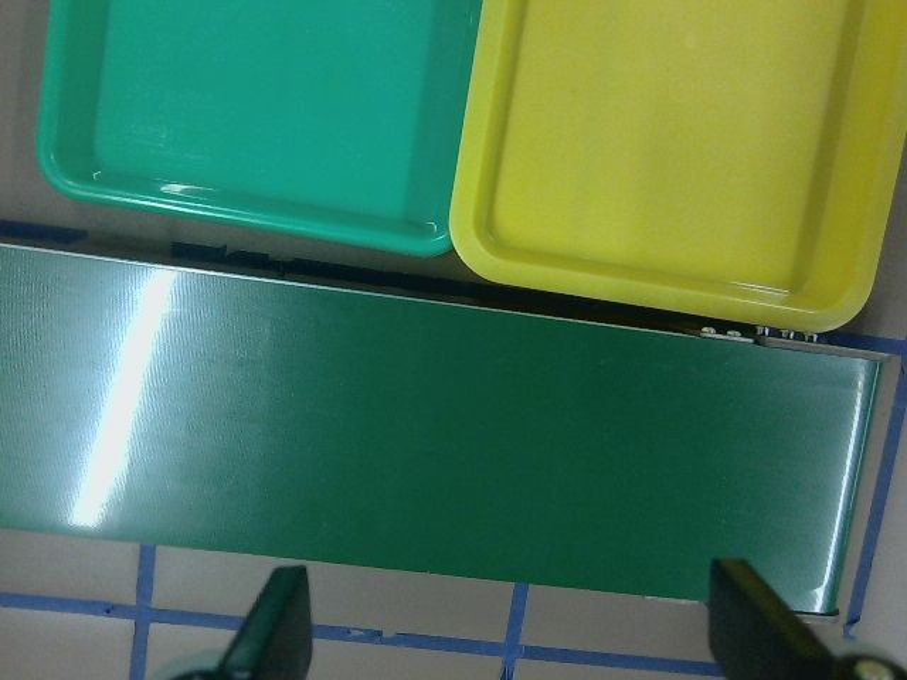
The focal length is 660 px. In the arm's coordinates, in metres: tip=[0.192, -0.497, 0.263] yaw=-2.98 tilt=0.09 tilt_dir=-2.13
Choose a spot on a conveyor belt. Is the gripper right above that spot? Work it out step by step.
Conveyor belt: pixel (427, 425)
Going straight down, the gripper lands at: (459, 430)
Gap right in the image ≈ -0.018 m
Gap up in the image ≈ 0.003 m
Image right, in the arm's axes = (cos(yaw), sin(yaw)) = (cos(-2.98), sin(-2.98)) = (-0.987, -0.161)
Image up, in the arm's axes = (-sin(yaw), cos(yaw)) = (0.161, -0.987)
Move = gap right × image right + gap up × image up = -0.018 × (-0.987, -0.161) + 0.003 × (0.161, -0.987) = (0.018, 0.000) m
New position = tip + move = (0.192, -0.497) + (0.018, 0.000) = (0.210, -0.497) m
Length of the move = √(0.018² + 0.000²) = 0.018 m
Lined up (within 0.02 m)? 0.018 < 0.02, so yes
